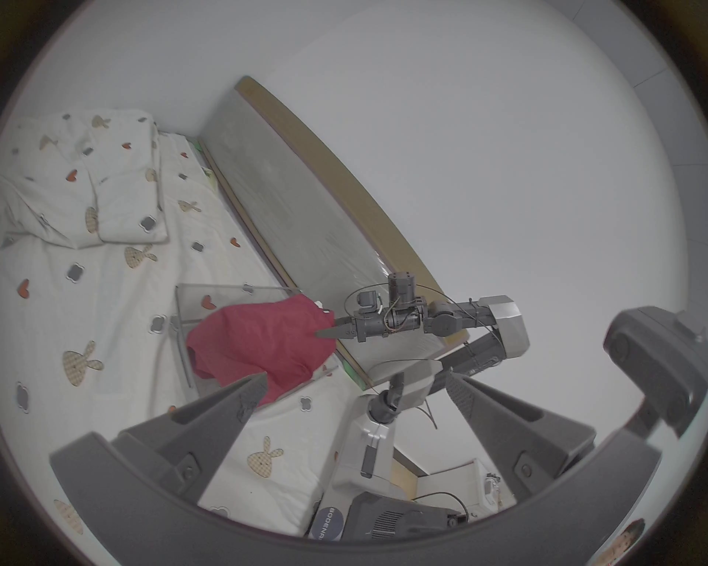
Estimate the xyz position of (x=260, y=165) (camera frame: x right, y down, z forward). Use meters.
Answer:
(-0.356, -0.447, 0.605)

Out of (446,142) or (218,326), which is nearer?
(218,326)

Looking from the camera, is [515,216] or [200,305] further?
[515,216]

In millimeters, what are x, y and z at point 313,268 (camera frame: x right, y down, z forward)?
(-138, -52, 641)

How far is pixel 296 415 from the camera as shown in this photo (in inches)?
16.13

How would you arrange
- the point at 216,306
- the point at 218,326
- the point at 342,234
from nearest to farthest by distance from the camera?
1. the point at 218,326
2. the point at 216,306
3. the point at 342,234

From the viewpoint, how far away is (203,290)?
406mm

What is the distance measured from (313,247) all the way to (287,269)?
0.450ft

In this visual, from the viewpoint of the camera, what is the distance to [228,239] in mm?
569

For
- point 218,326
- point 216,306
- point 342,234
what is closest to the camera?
point 218,326

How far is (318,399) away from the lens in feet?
1.628

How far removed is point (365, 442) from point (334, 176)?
33.77 inches

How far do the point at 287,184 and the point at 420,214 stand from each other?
477 millimetres

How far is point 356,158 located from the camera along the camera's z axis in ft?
2.135

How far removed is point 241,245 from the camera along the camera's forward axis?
23.94 inches

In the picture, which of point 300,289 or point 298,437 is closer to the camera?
point 298,437

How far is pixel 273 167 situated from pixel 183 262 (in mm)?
445

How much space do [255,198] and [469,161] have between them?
0.800 meters

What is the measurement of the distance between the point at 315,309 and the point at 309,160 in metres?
0.550

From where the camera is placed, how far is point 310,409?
17.85 inches

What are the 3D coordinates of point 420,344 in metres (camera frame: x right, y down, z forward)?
(0.223, 0.205, 0.609)

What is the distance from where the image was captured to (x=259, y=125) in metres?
0.565

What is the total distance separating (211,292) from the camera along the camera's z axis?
424 mm
